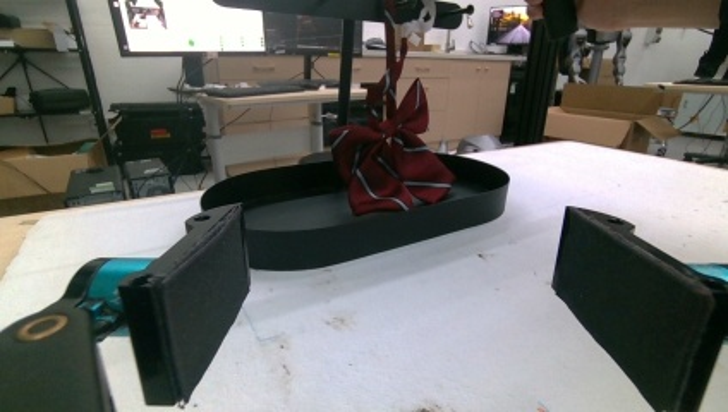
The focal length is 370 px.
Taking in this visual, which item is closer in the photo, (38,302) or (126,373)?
(126,373)

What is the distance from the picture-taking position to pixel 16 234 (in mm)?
330

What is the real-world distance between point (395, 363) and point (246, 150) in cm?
193.4

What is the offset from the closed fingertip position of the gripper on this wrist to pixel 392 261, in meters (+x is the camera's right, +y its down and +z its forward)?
(0.011, 0.033, 0.161)

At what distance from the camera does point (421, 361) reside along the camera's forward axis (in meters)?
0.18

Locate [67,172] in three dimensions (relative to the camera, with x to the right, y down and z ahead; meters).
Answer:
(-1.665, -0.190, 2.075)

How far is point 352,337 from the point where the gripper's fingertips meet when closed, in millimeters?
108

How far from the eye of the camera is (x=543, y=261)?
0.28 metres

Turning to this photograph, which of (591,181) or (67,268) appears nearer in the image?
(67,268)

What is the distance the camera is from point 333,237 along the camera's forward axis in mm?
261

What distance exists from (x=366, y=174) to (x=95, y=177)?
1.55 meters

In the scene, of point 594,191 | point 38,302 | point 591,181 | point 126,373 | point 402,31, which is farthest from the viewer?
point 591,181

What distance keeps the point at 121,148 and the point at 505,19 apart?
3.18 metres

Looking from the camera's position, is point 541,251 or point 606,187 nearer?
point 541,251

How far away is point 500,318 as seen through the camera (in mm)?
215

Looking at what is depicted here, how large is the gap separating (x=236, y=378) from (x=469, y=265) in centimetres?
17.2

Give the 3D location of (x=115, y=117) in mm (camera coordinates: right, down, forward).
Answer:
(-1661, -593, 2472)

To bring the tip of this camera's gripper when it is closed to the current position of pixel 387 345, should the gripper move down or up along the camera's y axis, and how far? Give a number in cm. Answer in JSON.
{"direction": "down", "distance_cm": 6.5}

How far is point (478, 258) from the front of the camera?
0.924ft

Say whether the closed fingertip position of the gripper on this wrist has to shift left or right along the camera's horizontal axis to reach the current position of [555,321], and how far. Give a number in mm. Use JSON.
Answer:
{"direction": "right", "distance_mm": 100}

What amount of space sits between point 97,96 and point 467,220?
2.90 meters

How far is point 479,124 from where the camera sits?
2.79m

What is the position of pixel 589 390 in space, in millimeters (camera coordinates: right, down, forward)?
(102, 84, 168)

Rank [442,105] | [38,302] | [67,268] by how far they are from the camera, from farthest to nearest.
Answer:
1. [442,105]
2. [67,268]
3. [38,302]

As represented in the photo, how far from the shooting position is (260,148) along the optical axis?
2022 millimetres

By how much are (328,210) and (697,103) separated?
3627mm

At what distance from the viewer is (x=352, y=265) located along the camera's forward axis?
0.883 ft
